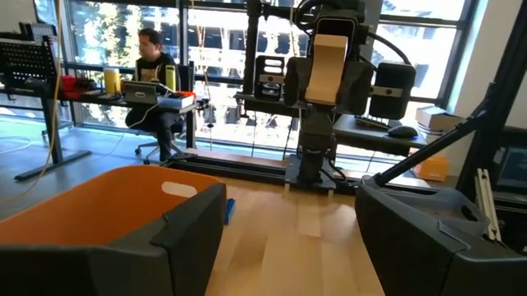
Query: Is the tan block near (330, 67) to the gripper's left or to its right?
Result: My answer: right.
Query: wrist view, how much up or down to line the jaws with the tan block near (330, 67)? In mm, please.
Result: Estimate: 42 mm up.
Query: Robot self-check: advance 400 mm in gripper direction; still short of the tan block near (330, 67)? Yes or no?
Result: No
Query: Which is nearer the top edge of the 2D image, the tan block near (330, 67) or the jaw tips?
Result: The tan block near (330, 67) is nearer the top of the 2D image than the jaw tips.
